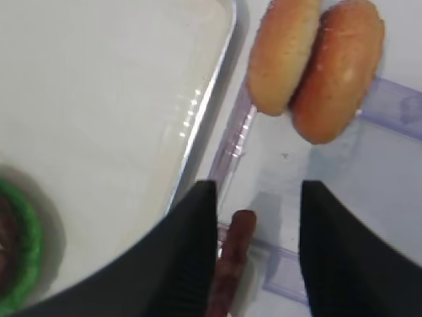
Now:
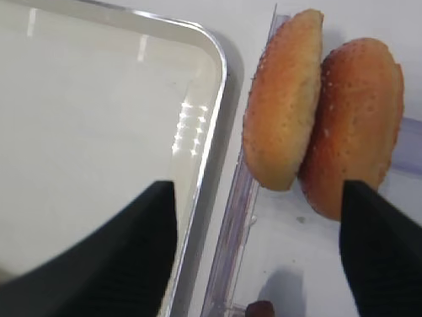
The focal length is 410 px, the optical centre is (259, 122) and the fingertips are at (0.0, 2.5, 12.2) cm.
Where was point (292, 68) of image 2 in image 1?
[297, 8]
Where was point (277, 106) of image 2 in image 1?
[282, 37]
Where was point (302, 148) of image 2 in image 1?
[298, 75]
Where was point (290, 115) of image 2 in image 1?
[291, 45]
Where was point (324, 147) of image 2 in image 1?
[316, 78]
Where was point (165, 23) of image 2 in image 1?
out of view
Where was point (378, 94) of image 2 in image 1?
[364, 40]
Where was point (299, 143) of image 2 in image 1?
[296, 71]
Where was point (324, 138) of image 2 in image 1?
[316, 71]
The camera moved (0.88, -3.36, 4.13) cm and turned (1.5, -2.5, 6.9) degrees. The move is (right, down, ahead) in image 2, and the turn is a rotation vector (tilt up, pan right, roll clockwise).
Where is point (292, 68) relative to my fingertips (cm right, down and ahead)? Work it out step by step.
Same point in image 1: (297, 8)
Lens distortion: small
With the camera's turn undone = (297, 8) rotated by (-1.5, 2.5, -6.9) degrees = (301, 14)
Parallax in y = 14 - 68 = -54 px
Pixels from centre = 14 - 122 = -108 px
Depth = (focal length * move down - pixels from centre * move ahead) / parallax = (410 * (-3.36) - (-108) * 4.13) / (-54) = (-1377.6 - (-446.04)) / (-54) = -931.56 / (-54) = 17.3 cm
Right of the camera = (x - centre x) * depth / focal length = (292 - 259) * 17.3 / 410 = 1.4 cm
Down from the camera = (y - centre y) * depth / focal length = (68 - 122) * 17.3 / 410 = -2.3 cm
Offset = (right, down, depth) - fingertips = (1.4, -2.3, 17.3) - (0.0, 2.5, 12.2) = (1.4, -4.8, 5.1) cm
Between the fingers? no
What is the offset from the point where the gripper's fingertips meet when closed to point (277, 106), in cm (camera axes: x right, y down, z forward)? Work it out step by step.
Same point in image 1: (282, 37)
Lens distortion: small
With the camera's turn undone = (282, 37) rotated by (-1.5, 2.5, -6.9) degrees = (290, 45)
Parallax in y = 45 - 106 = -61 px
Pixels from centre = 45 - 122 = -77 px
Depth = (focal length * move down - pixels from centre * move ahead) / parallax = (410 * (-3.36) - (-77) * 4.13) / (-61) = (-1377.6 - (-318.01)) / (-61) = -1059.59 / (-61) = 17.4 cm
Right of the camera = (x - centre x) * depth / focal length = (277 - 259) * 17.4 / 410 = 0.8 cm
Down from the camera = (y - centre y) * depth / focal length = (106 - 122) * 17.4 / 410 = -0.7 cm
Offset = (right, down, depth) - fingertips = (0.8, -0.7, 17.4) - (0.0, 2.5, 12.2) = (0.8, -3.2, 5.2) cm
Between the fingers? no
